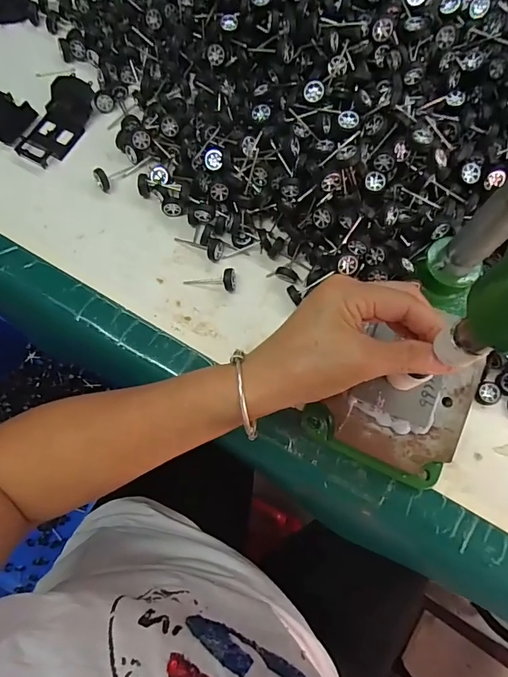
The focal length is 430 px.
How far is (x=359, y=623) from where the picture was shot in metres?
0.481

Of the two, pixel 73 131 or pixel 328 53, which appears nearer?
pixel 328 53

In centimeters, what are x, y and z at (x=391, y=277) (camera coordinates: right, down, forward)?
(11.5, -5.1, 36.7)

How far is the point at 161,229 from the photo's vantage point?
0.408 m

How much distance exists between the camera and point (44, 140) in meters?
0.429

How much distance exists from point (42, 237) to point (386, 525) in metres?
0.399

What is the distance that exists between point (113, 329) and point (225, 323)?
0.099m

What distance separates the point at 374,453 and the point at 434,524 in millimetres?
79

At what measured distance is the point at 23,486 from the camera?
0.259m

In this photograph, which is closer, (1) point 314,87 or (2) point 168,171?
(1) point 314,87

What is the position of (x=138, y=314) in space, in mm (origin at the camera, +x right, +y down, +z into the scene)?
(-102, -21, 379)

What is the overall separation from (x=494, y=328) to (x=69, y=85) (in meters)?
0.447

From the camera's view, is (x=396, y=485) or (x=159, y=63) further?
(x=159, y=63)

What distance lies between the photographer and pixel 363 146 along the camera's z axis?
1.193ft

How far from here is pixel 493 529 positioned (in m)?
0.337

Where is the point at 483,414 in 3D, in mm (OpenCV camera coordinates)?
(191, 63, 364)

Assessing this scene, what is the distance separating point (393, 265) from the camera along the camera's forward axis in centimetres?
36.8

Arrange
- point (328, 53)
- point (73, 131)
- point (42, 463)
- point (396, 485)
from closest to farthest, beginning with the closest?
point (42, 463)
point (396, 485)
point (328, 53)
point (73, 131)

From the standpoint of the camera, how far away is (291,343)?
10.46 inches

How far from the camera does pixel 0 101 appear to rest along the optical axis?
17.10 inches

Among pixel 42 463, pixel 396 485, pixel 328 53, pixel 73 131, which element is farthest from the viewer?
pixel 73 131

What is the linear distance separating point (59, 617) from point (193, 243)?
30.4 centimetres

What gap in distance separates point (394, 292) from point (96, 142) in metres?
0.341
